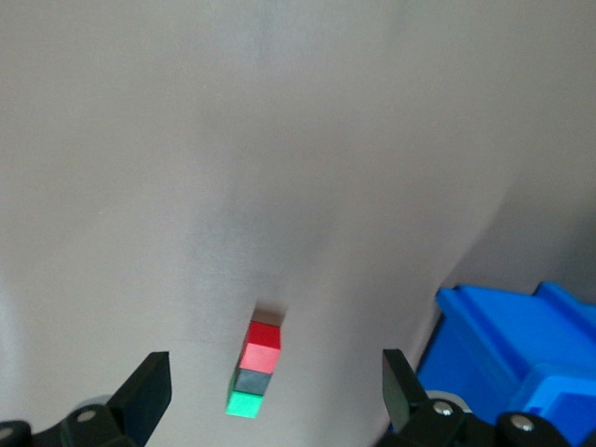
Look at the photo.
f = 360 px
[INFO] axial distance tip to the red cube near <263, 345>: 194 mm
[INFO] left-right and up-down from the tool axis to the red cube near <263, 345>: 25 mm left; 86 mm down
